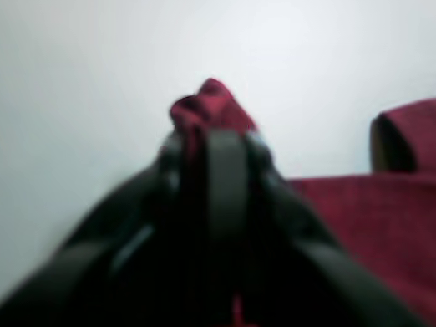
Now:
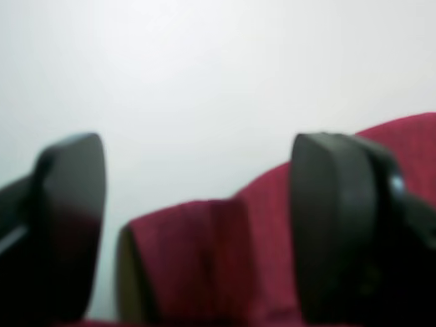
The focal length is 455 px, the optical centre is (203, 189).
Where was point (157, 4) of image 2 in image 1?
out of view
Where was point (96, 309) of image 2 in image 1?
[369, 160]
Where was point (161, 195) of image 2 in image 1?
[401, 95]
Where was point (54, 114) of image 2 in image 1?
[332, 38]
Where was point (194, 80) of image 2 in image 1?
[417, 21]
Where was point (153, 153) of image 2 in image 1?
[394, 67]
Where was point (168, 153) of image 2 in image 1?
[404, 67]
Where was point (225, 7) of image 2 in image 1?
out of view
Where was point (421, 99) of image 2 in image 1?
out of view
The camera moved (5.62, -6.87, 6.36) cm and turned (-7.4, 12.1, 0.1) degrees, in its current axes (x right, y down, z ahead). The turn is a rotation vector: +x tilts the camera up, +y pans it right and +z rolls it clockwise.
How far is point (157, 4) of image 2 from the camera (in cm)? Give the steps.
Same point in image 1: out of view, so can't triangulate
Estimated depth ≈ 14.4 cm
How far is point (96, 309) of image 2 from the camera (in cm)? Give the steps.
Same point in image 1: (369, 160)
Lens distortion: small
Corrected for the turn = (369, 160) rotated by (7.4, -12.1, -0.1) degrees = (268, 103)
Parallax in y = 103 - 309 = -206 px
Pixels from centre = 103 - 189 = -86 px
Depth = (focal length × move down - pixels from centre × move ahead) / parallax = (455 × (-6.87) - (-86) × 6.36) / (-206) = (-3125.85 - (-546.96)) / (-206) = -2578.89 / (-206) = 12.5 cm
